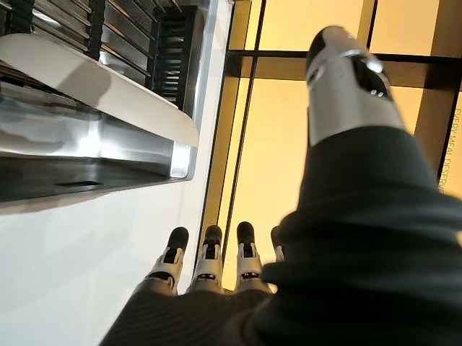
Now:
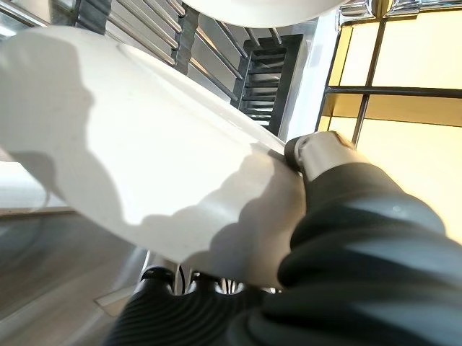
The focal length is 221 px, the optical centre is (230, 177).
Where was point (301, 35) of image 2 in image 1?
[195, 6]
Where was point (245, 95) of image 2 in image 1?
[159, 54]
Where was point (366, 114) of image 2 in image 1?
[256, 73]
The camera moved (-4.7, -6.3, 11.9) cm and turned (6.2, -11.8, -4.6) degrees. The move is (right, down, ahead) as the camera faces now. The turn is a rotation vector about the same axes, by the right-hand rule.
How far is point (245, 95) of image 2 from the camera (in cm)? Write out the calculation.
Same point in image 1: (159, 54)
Lens distortion: small
Corrected for the turn = (159, 54) rotated by (-6.2, 11.8, 4.6) degrees = (217, 85)
Shift in x = 217 - 245 = -28 px
Pixels from centre = 217 - 230 = -13 px
Depth = (focal length * move right - pixels from centre * move ahead) / shift = (221 * (-4.7) - (-13) * 11.9) / (-28) = (-1038.7 - (-154.7)) / (-28) = -884 / (-28) = 31.6 cm
